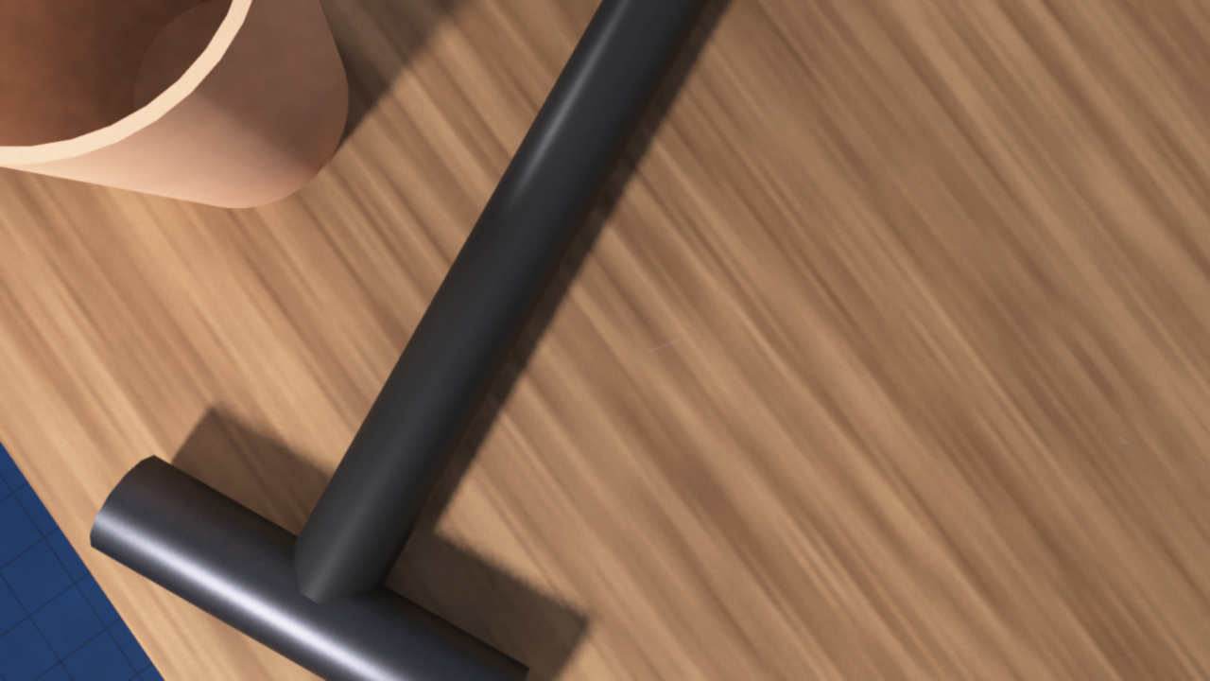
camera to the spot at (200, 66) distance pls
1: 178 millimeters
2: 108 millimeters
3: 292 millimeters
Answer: 1
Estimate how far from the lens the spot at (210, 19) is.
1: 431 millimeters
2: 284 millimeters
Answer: 2
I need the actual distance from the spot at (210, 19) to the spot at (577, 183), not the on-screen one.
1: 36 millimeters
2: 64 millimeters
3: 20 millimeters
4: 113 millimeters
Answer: 4
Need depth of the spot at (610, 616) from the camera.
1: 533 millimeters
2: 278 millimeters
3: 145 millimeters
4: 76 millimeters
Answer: 2
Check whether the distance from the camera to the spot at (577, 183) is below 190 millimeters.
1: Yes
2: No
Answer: 2
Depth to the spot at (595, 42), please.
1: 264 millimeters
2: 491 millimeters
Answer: 1
